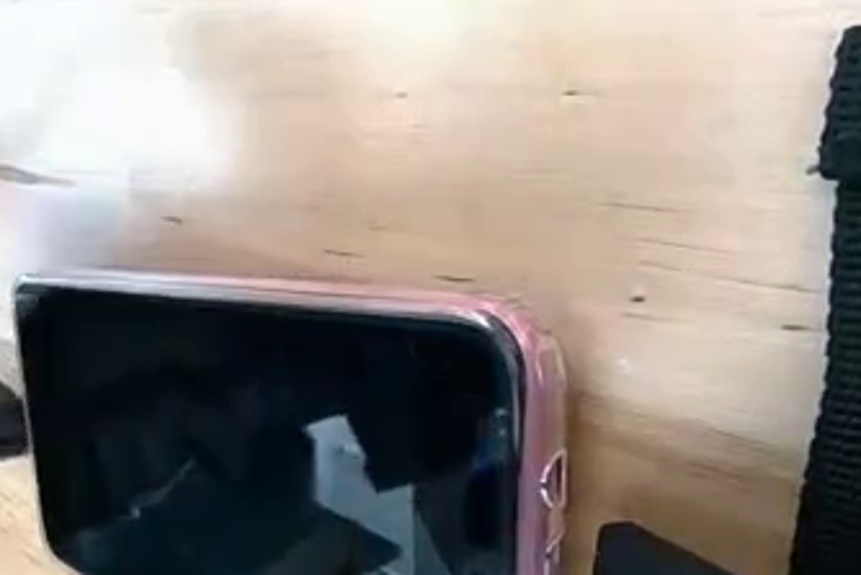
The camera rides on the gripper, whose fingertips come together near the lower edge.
Input: For alignment with the phone seen at x=279, y=511, would you move the gripper left or right?
Output: left
Input: tcp to the phone seen at x=279, y=511 along the approach axis, how far
(in centimetres)
Output: 2.9
